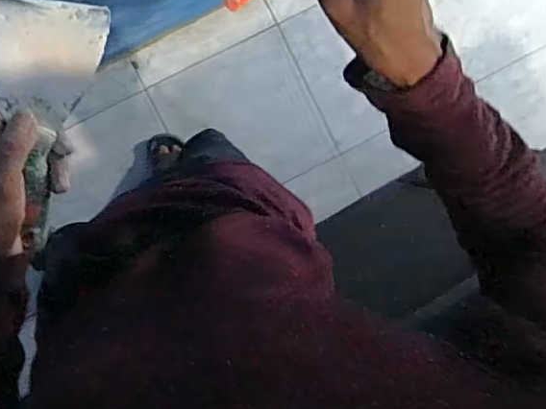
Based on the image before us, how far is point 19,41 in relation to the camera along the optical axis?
0.366 metres

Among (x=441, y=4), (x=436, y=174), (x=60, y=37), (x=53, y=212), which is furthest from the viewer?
(x=441, y=4)

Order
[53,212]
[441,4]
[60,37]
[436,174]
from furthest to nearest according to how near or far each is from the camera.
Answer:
[441,4]
[53,212]
[436,174]
[60,37]

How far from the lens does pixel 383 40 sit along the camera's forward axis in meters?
0.329

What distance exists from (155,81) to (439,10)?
85.6 centimetres

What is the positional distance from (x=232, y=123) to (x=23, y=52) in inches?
46.89

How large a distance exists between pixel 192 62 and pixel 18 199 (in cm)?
114.8

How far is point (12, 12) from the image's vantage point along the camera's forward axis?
0.357 meters

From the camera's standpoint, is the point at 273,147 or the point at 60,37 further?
the point at 273,147

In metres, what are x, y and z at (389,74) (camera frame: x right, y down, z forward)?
(0.071, -0.081, 0.348)

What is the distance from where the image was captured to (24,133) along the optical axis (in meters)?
0.381

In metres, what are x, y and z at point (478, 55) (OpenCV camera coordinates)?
(0.598, -0.445, 1.687)

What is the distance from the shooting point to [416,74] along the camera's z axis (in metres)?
0.347

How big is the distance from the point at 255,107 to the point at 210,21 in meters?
0.270

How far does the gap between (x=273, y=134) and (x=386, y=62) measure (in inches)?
49.99

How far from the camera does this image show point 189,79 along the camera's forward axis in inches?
57.60

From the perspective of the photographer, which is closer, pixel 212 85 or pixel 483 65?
pixel 212 85

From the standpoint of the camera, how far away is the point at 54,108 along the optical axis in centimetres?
39.8

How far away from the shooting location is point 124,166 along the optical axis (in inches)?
57.15

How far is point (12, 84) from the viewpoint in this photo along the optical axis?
37.7 centimetres

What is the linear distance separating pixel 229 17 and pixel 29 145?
1.192 metres

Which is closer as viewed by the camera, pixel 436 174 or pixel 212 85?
pixel 436 174

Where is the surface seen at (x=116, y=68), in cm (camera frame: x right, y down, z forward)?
(-40.5, -35.1, 137.4)
